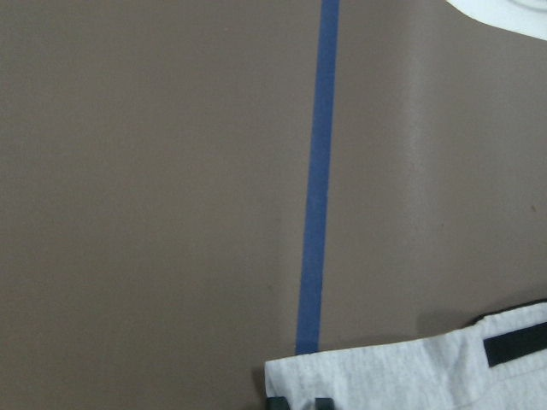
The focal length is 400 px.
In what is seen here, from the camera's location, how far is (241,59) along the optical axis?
20.2 cm

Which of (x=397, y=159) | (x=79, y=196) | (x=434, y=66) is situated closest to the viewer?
(x=79, y=196)

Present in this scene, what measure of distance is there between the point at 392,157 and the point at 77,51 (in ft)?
0.529

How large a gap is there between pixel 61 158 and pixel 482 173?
0.681ft

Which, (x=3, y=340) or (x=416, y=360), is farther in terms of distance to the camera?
(x=416, y=360)

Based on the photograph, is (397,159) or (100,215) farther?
(397,159)

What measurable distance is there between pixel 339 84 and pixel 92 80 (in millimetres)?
122

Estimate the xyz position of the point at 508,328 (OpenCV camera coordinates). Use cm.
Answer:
(10.9, 5.7, 18.5)

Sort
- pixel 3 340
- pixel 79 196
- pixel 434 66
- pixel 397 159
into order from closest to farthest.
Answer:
pixel 3 340 → pixel 79 196 → pixel 397 159 → pixel 434 66

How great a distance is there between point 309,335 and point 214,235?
5.9cm

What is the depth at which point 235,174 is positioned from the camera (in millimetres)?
184

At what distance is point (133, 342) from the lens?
156 millimetres

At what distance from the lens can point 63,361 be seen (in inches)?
5.86

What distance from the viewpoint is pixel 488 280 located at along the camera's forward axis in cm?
19.6

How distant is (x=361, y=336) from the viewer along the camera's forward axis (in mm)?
175

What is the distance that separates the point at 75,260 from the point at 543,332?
8.39 inches

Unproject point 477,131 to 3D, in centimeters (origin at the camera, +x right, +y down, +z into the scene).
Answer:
(11.3, -4.2, 22.1)

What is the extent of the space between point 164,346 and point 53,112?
112 millimetres

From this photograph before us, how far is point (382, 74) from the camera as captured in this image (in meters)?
0.218

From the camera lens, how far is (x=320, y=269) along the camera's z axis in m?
0.180

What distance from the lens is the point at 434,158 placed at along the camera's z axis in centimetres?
21.0

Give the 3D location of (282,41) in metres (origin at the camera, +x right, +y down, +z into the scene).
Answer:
(0.005, -0.088, 0.211)

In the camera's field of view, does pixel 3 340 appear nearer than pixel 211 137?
Yes
